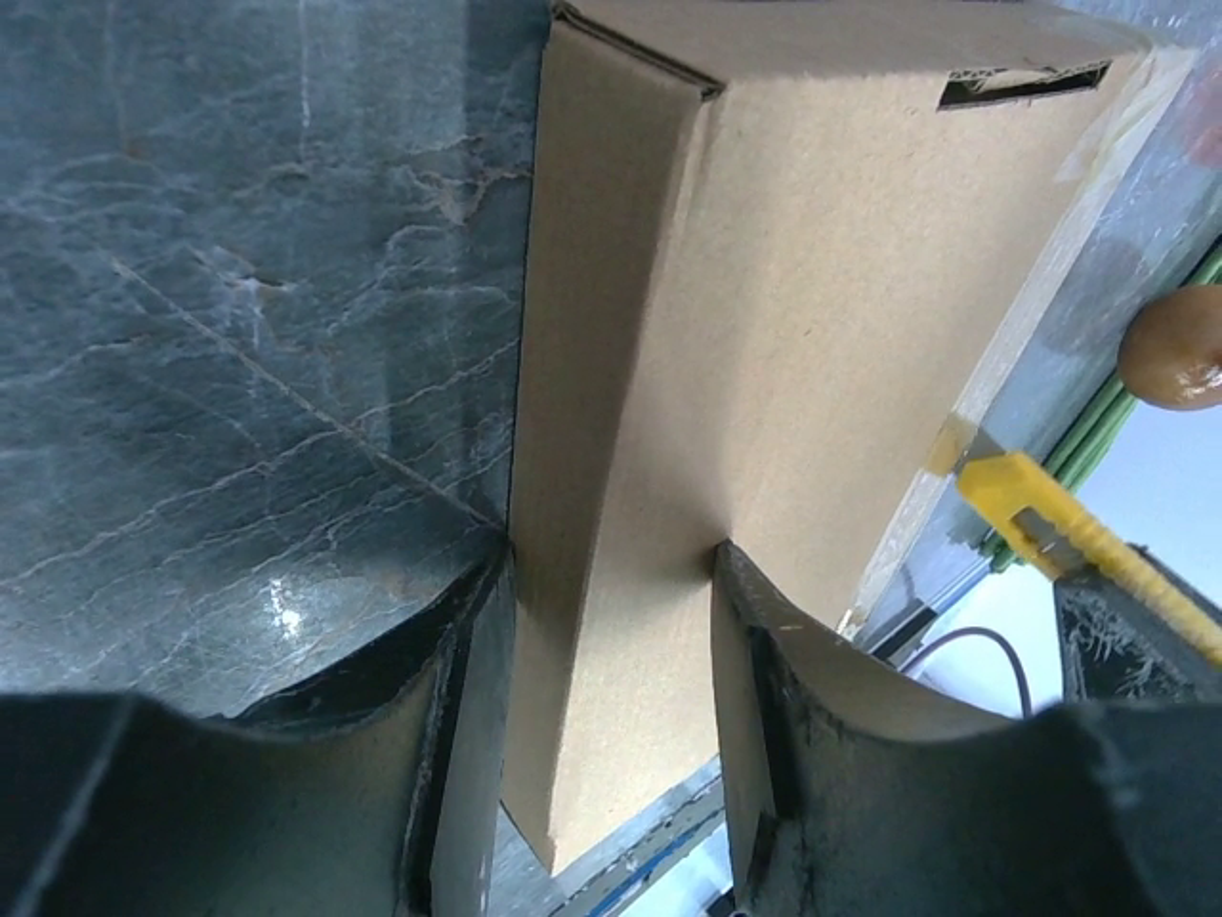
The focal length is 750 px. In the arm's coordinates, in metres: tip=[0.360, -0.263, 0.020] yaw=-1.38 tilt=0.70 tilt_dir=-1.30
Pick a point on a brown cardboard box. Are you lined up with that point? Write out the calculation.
Brown cardboard box: at (812, 220)
Spot straight below the gripper: (611, 558)
Offset right in the image ≈ 0.019 m
Offset up in the image ≈ 0.074 m
Image right, in the arm's axes = (cos(yaw), sin(yaw)) = (cos(-1.38), sin(-1.38)) = (0.190, -0.982)
Image up, in the arm's axes = (-sin(yaw), cos(yaw)) = (0.982, 0.190)
Move = offset right * image right + offset up * image up = 0.019 * (0.190, -0.982) + 0.074 * (0.982, 0.190) = (0.076, -0.005) m
New position = tip + move = (0.360, -0.263) + (0.076, -0.005) = (0.436, -0.268) m
Length of the move = sqrt(0.076^2 + (-0.005)^2) = 0.076 m
Lined up (within 0.02 m)? 0.076 >= 0.02, so no
